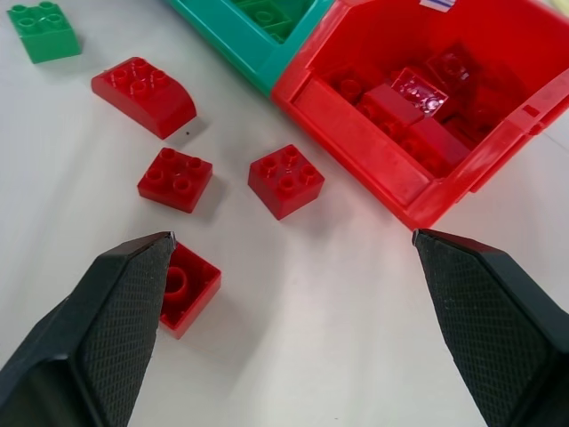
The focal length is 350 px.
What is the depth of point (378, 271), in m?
0.20
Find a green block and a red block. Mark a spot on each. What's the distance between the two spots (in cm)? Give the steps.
Green block: pixel (48, 37), depth ≈ 21.9 cm
Red block: pixel (137, 88), depth ≈ 21.1 cm
Offset across the image ≈ 6.9 cm
Depth offset = 21.9 - 21.1 = 0.8 cm
Straight-line distance = √(offset across the image² + depth offset²) = √(6.9² + 0.8²) = 6.9 cm
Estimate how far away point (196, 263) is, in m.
0.16
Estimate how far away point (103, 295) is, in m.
0.06
